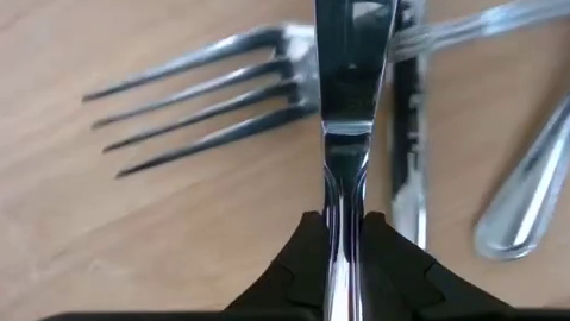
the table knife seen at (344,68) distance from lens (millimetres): 83
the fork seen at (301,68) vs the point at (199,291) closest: fork seen at (301,68)
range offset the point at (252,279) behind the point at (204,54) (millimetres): 27
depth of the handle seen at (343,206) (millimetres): 92
